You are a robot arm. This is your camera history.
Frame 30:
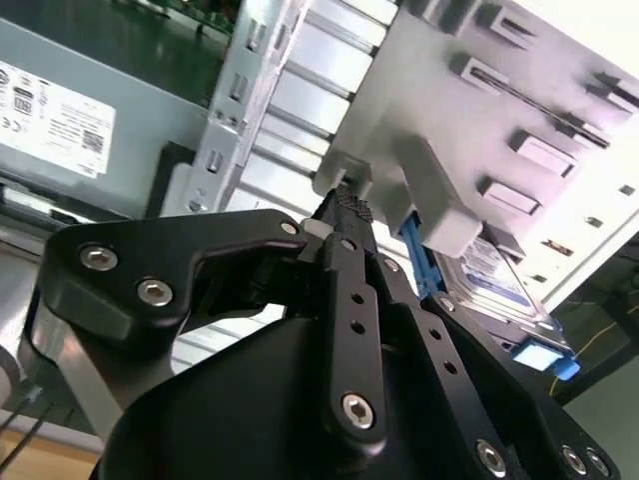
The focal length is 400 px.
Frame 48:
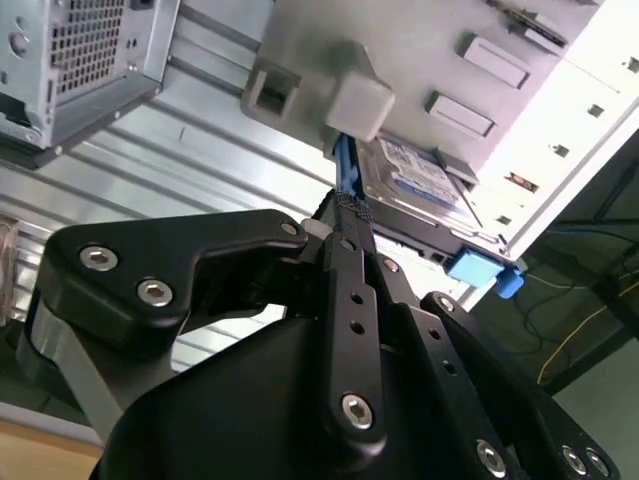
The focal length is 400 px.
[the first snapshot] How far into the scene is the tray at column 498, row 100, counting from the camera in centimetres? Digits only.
32.8
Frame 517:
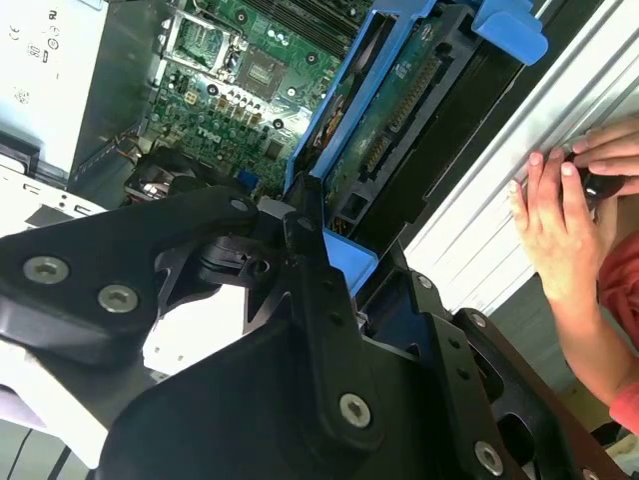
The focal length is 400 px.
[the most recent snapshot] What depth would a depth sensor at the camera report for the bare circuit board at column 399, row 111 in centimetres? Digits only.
11.6
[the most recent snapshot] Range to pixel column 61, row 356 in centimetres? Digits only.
6.3
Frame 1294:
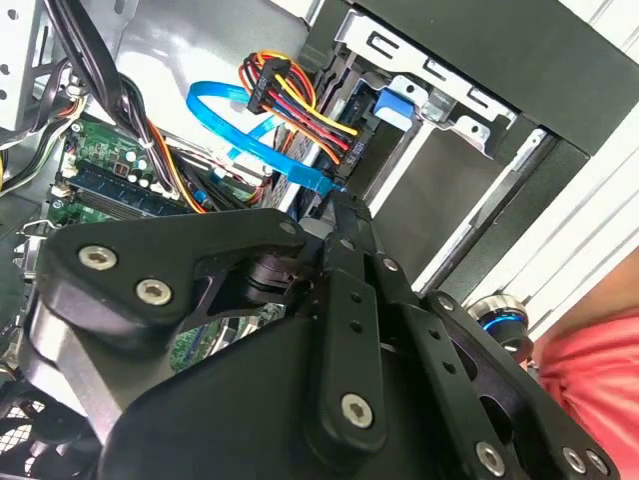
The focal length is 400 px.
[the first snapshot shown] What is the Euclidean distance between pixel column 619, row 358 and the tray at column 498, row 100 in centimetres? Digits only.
179.7
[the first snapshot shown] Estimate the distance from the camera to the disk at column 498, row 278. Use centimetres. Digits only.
30.8
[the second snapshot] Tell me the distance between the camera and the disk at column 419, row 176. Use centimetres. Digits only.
27.7
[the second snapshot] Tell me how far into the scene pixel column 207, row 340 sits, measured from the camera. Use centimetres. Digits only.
50.2
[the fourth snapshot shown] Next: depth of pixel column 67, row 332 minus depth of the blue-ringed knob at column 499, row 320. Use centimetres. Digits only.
-35.2
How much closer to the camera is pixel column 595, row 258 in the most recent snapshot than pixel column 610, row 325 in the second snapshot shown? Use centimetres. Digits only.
112.1
